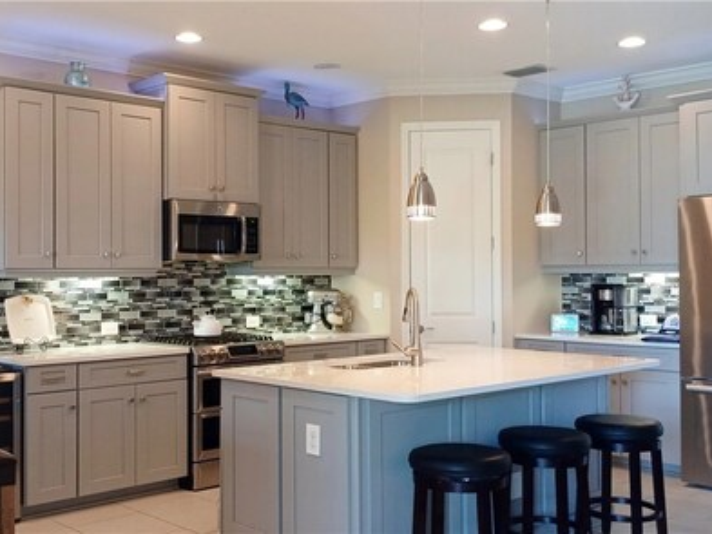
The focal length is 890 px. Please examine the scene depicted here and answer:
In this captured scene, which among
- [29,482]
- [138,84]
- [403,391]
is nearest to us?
[403,391]

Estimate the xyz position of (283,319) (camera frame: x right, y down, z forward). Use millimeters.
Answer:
(-524, 379, 6416)

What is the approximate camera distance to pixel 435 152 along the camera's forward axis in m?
6.27

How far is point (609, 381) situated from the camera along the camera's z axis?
233 inches

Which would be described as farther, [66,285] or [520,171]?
[520,171]

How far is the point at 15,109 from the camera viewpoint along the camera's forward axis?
4624 millimetres

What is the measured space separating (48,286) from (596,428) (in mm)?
3079

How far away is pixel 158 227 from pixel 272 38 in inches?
50.7

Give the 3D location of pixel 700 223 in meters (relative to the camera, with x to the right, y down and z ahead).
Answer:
(1.95, -0.25, 5.28)

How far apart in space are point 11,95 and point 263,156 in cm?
180

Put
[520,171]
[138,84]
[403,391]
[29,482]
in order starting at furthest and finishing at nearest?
[520,171]
[138,84]
[29,482]
[403,391]

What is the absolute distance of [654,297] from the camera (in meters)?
6.27

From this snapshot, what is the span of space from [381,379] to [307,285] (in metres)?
3.12

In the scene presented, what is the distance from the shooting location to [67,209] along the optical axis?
4842 millimetres

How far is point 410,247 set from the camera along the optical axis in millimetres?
6287

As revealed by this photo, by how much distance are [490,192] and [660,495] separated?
2742mm

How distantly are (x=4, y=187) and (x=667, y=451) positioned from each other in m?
4.21

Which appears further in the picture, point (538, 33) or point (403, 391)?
point (538, 33)

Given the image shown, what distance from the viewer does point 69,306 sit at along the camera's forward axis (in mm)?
5148

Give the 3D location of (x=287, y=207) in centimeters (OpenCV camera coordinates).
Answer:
(-47, -41, 610)

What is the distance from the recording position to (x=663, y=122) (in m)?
5.96

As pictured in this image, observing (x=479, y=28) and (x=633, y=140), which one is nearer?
(x=479, y=28)

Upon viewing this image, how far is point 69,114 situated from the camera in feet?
15.9
